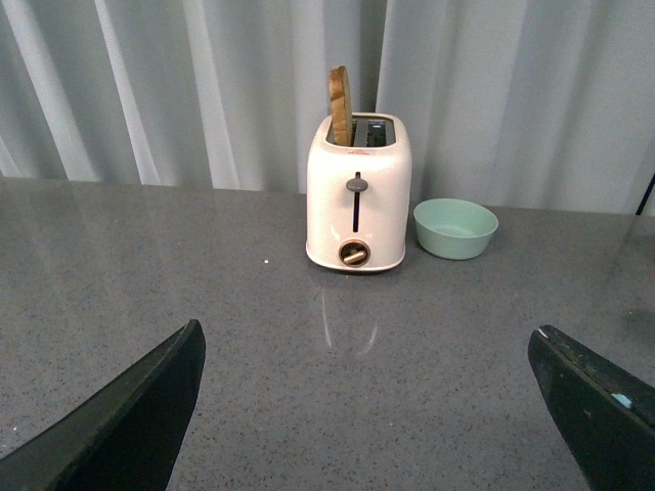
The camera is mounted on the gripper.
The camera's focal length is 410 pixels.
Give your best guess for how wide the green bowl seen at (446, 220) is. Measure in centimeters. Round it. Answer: 11 cm wide.
